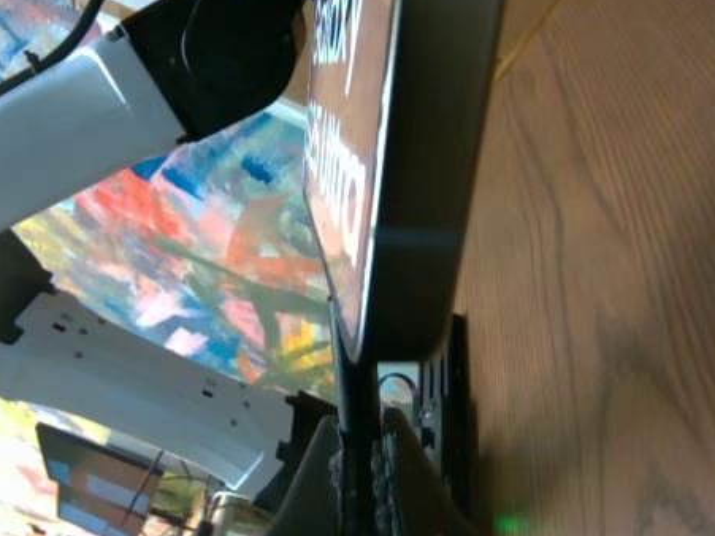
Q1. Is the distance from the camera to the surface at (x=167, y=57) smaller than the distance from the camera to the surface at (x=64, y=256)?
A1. Yes.

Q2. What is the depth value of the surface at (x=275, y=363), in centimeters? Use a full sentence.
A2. In this image, the depth of the surface at (x=275, y=363) is roughly 134.9 centimeters.

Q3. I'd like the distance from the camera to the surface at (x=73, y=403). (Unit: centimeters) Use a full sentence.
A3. The surface at (x=73, y=403) appears at a camera distance of 32.1 centimeters.

